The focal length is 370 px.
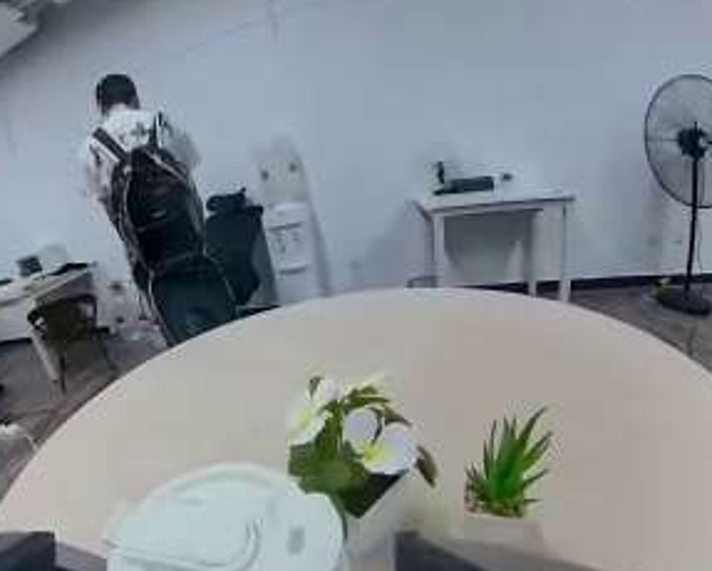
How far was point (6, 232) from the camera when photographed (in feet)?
8.57

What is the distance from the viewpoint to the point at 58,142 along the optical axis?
2.43 meters

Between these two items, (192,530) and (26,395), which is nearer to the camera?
(192,530)

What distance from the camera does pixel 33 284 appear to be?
225.7cm

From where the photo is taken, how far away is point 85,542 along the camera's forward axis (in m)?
0.26

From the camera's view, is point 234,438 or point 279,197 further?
point 279,197

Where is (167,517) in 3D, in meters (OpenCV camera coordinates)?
(-0.058, 0.077, 0.098)

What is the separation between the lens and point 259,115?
244.5 cm

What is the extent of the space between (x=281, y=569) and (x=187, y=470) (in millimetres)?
357

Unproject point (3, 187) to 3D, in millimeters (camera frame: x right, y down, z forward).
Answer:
(-3140, -1113, 2501)

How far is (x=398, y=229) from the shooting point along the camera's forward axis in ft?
8.75

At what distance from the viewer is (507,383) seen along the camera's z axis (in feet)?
1.67

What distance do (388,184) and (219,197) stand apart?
109.6 centimetres

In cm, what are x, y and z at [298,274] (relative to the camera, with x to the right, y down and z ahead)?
(-37.2, -7.9, 254.5)

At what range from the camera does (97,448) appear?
1.332 ft

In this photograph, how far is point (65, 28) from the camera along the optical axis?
2.18 metres

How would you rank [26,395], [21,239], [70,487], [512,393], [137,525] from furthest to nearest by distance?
[21,239] → [26,395] → [512,393] → [70,487] → [137,525]

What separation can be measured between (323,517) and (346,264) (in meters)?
2.64

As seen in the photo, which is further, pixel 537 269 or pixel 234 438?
pixel 537 269

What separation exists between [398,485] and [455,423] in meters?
0.18

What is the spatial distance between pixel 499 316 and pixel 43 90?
11.790 ft

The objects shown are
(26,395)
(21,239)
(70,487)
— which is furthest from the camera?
(21,239)

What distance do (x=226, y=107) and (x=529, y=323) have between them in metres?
2.44
